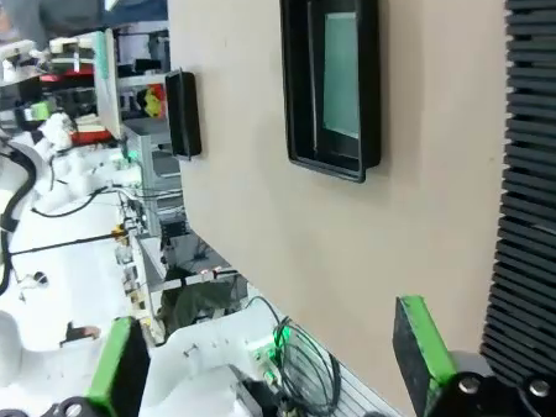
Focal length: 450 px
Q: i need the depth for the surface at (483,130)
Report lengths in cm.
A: 28.7 cm.
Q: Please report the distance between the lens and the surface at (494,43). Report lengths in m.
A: 0.262 m.
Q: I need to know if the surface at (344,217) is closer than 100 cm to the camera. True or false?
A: True.
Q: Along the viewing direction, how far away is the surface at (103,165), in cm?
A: 280.8 cm.
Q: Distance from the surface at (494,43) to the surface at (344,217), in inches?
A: 9.9 in.
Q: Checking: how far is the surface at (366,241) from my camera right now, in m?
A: 0.440 m.
